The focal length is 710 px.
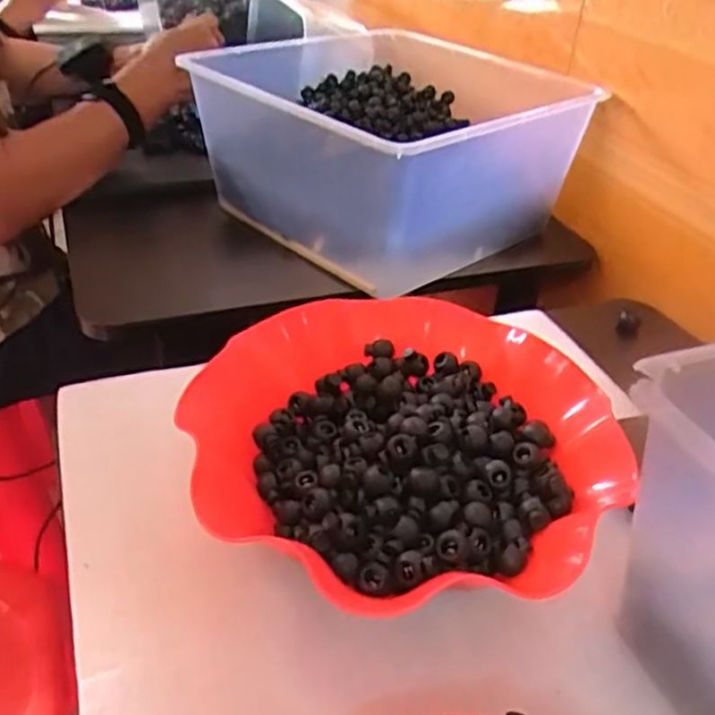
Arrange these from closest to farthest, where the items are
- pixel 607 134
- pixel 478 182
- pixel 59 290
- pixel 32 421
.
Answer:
1. pixel 478 182
2. pixel 607 134
3. pixel 59 290
4. pixel 32 421

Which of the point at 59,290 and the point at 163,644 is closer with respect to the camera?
the point at 163,644

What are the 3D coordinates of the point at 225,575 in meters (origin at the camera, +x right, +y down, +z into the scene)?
(-0.066, 0.109, 0.354)

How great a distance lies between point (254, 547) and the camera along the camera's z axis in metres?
0.36

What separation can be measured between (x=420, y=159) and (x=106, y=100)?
1.235 feet

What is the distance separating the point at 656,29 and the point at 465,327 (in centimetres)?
36.4

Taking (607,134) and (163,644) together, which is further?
(607,134)

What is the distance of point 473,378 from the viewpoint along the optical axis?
17.79 inches

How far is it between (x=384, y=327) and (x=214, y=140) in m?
0.31

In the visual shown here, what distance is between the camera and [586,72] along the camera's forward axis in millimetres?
715

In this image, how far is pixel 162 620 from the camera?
0.34 metres

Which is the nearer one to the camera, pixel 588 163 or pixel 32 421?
pixel 588 163

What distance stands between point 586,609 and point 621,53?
0.53 m

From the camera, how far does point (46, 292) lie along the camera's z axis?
2.808 ft

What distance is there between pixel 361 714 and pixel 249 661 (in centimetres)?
5.6

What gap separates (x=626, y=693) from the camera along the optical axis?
12.49 inches

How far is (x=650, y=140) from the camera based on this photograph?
0.67 meters

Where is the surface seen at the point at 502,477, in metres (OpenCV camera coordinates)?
(0.075, 0.062, 0.363)

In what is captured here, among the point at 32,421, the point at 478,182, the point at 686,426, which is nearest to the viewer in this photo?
the point at 686,426

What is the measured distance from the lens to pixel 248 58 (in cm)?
73.8

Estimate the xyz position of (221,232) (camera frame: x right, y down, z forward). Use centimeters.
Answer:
(-14.4, -13.2, 75.7)

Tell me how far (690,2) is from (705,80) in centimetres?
6.7

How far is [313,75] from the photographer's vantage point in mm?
807
